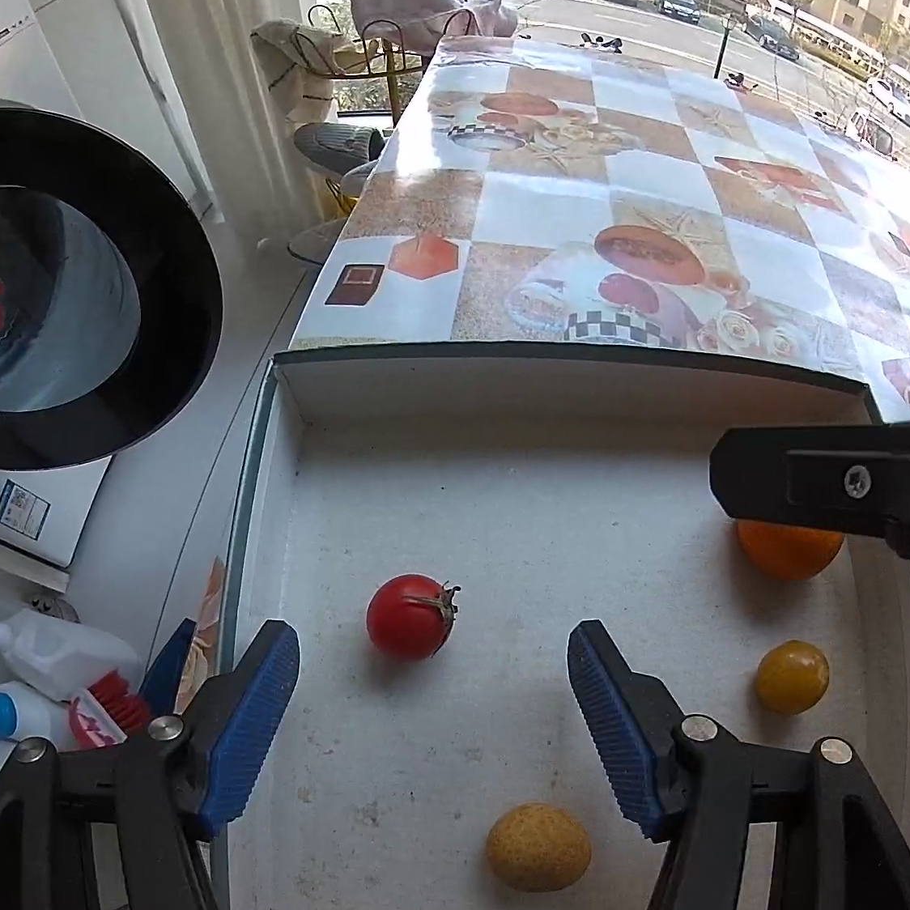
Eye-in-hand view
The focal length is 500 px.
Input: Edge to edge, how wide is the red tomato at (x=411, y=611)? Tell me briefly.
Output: Probably around 2.2 cm.
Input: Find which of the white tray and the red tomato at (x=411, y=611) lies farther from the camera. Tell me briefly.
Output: It would be the white tray.
